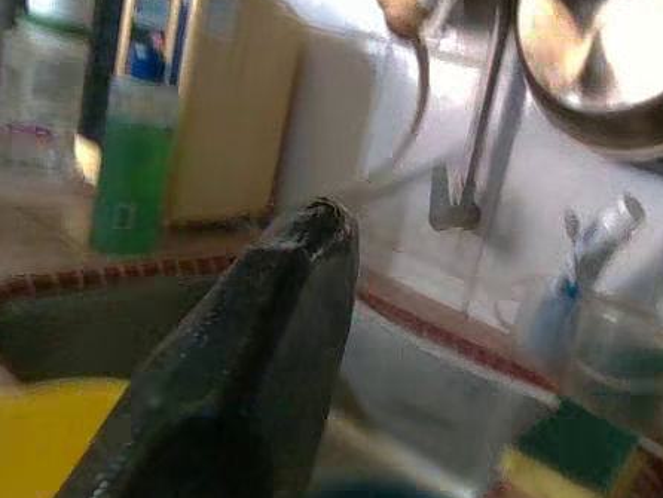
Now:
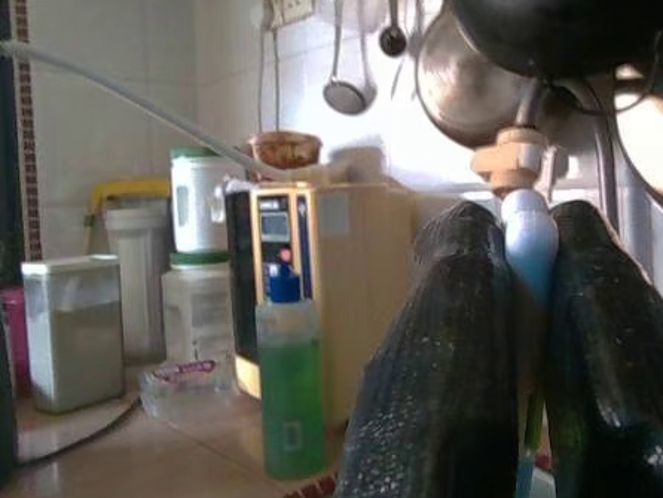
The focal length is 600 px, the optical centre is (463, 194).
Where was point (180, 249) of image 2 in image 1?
[33, 8]
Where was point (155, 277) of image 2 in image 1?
out of view
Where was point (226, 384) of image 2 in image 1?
[60, 160]
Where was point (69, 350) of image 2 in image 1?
out of view
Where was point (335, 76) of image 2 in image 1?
out of view
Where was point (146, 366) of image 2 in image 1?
out of view
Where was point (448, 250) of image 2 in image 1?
on the gripper
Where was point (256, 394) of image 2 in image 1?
[92, 177]
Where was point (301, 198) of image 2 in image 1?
out of view
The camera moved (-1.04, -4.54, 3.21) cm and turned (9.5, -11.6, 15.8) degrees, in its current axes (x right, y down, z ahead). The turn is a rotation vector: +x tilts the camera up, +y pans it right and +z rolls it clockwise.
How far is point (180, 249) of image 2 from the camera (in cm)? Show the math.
Same point in image 1: (33, 8)
Lens distortion: small
Without the rotation = (33, 8) rotated by (-9.5, 11.6, -15.8) degrees = (185, 217)
Disparity in y = 217 - 249 = -32 px
Pixels from centre = 217 - 194 = 23 px
Depth = (focal length × move down - pixels from centre × move ahead) / disparity = (600 × (-4.54) - 23 × 3.21) / (-32) = (-2724 - 73.83) / (-32) = -2797.83 / (-32) = 87.4 cm
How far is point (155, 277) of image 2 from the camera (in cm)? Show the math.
Same point in image 1: out of view, so can't triangulate
Depth by eye ≈ 102.5 cm
